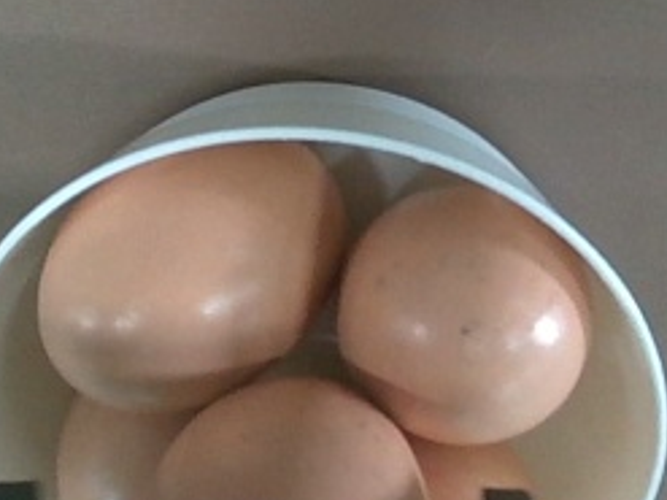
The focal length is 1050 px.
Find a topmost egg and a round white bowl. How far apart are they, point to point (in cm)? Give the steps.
Topmost egg: pixel (187, 271), depth ≈ 15.7 cm
Round white bowl: pixel (595, 455), depth ≈ 18.4 cm
Gap in the image plane ≈ 7.7 cm
Depth gap = 18.4 - 15.7 = 2.7 cm
Distance = √(gap in the image plane² + depth gap²) = √(7.7² + 2.7²) = 8.2 cm
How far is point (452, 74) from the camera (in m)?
0.191
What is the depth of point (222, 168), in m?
0.160
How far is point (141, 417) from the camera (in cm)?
17.6
